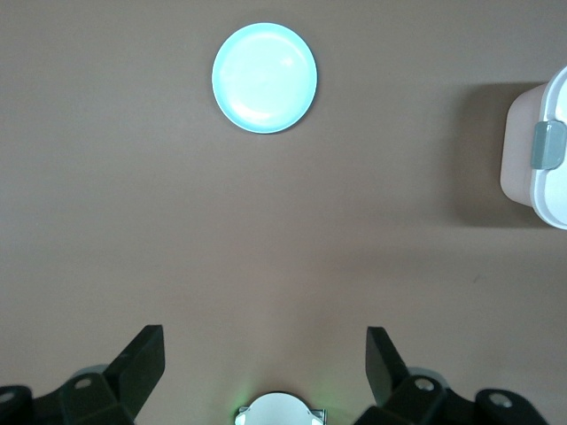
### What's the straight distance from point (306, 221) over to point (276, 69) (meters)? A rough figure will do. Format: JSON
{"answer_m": 0.28}

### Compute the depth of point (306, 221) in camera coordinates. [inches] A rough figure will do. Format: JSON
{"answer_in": 26}

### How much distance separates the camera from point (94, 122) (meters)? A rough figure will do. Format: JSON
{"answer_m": 0.65}

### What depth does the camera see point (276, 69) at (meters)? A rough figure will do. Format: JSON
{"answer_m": 0.61}

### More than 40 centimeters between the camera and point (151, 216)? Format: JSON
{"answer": true}

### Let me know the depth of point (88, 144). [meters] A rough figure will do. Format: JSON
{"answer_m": 0.66}

